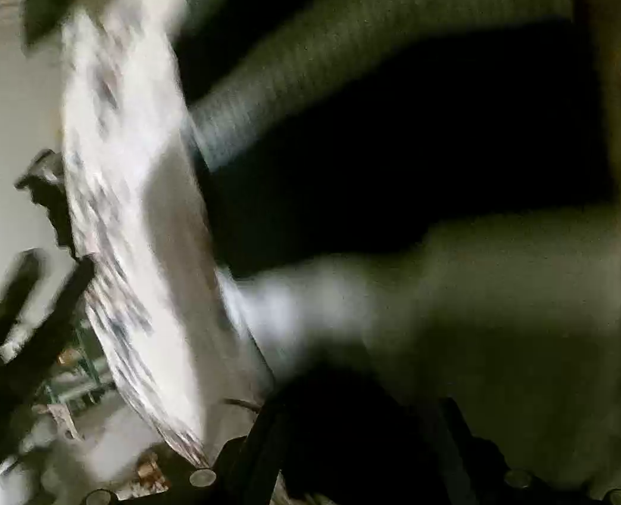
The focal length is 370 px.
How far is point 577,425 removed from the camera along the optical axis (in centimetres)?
8.6

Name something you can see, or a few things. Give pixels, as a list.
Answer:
- ribbed grey band (379,46)

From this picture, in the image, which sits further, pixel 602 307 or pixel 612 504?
pixel 602 307

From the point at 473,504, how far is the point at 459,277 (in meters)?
0.067

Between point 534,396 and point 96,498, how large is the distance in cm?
12.7

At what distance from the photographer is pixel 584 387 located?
0.274 feet

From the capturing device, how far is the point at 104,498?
0.212 ft

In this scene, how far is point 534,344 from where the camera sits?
94mm

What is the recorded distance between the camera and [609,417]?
0.078m

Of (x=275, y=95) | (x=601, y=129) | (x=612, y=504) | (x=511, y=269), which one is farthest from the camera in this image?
(x=275, y=95)

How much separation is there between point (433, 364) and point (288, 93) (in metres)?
0.120

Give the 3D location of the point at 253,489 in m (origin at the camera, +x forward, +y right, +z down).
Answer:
(0.078, -0.015, 0.056)

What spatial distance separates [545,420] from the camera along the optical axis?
0.094 metres

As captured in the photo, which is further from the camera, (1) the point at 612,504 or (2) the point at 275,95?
(2) the point at 275,95

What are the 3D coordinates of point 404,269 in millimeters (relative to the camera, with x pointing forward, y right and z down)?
(125, 31, 5)

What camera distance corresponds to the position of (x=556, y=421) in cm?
9.1

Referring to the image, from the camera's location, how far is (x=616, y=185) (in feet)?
0.230

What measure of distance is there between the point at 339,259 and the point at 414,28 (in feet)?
0.294
